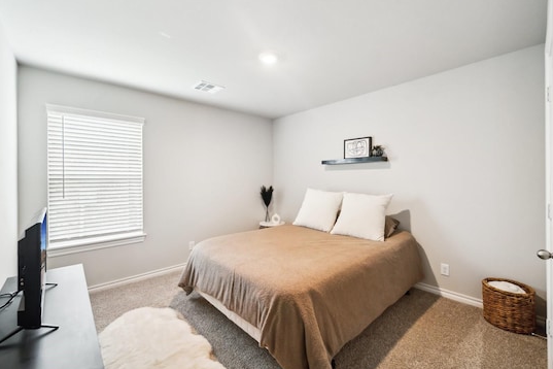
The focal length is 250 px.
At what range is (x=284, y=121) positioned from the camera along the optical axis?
438 cm

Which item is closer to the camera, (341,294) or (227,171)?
(341,294)

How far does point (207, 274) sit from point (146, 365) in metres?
0.72

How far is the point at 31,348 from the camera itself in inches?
39.5

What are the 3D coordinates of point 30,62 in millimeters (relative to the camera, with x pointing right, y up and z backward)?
(-2317, 1151, -2340)

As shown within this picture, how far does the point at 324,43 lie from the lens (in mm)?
2063

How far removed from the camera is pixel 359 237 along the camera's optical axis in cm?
270

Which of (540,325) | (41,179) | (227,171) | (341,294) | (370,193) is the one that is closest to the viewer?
(341,294)

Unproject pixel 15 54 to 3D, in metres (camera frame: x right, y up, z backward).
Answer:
(-2.29, 1.15, -2.18)

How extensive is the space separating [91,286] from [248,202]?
7.65ft

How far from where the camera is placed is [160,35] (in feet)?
6.32

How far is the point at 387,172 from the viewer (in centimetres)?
306

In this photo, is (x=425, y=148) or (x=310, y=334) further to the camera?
(x=425, y=148)

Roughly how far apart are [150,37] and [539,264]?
12.2ft

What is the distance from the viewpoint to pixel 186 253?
3538 millimetres

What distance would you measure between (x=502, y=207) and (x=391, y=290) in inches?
50.5

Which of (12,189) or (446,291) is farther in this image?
(446,291)

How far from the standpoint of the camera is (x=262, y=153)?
175 inches

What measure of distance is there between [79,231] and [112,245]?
36 cm

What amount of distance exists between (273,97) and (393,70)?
59.4 inches

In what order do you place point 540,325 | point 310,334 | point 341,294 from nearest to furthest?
1. point 310,334
2. point 341,294
3. point 540,325

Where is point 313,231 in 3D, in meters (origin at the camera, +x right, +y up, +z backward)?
(0.46, -0.57, -3.07)

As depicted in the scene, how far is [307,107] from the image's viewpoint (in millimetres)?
3877
